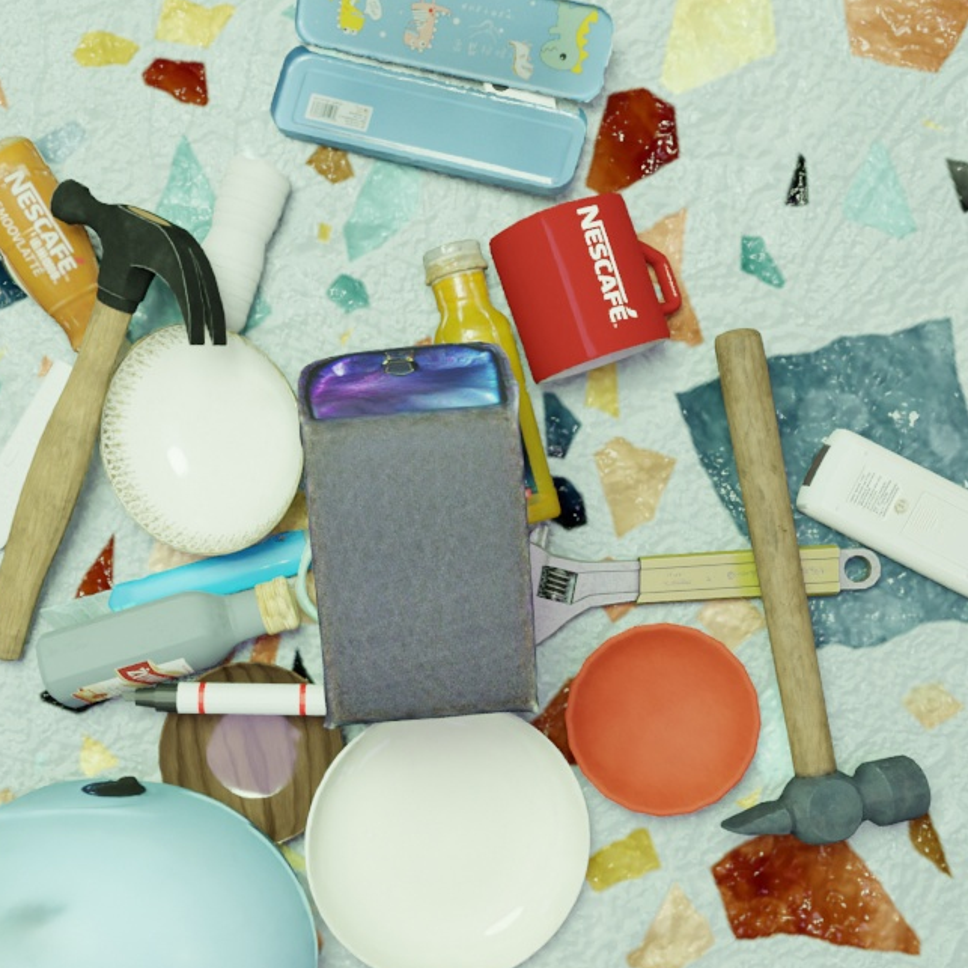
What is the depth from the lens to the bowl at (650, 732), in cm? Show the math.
Edge pixels: (565, 719), (759, 719)
Physical span parallel to the image plane ≈ 12.5 cm
Span in pixels = 759 − 565 = 194 px
Focal length ≈ 1380 px
Distance from the camera = focal length × physical span ÷ span in pixels = 1380 × 12.5 ÷ 194 = 88.9 cm
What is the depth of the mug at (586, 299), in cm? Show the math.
Edge pixels: (510, 313), (668, 258)
Physical span parallel to the image plane ≈ 10.6 cm
Span in pixels = √((668 − 510)² + (313 − 258)²) = 167 px
Distance from the camera = focal length × physical span ÷ span in pixels = 1380 × 10.6 ÷ 167 = 87.6 cm
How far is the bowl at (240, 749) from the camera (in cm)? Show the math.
Edge pixels: (168, 714), (315, 793)
Physical span parallel to the image plane ≈ 10.9 cm
Span in pixels = √((315 − 168)² + (793 − 714)²) = 167 px
Distance from the camera = focal length × physical span ÷ span in pixels = 1380 × 10.9 ÷ 167 = 90.1 cm
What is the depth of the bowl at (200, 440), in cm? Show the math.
Edge pixels: (179, 324), (181, 552)
Physical span parallel to the image plane ≈ 14.5 cm
Span in pixels = √((181 − 179)² + (552 − 324)²) = 228 px
Distance from the camera = focal length × physical span ÷ span in pixels = 1380 × 14.5 ÷ 228 = 87.8 cm
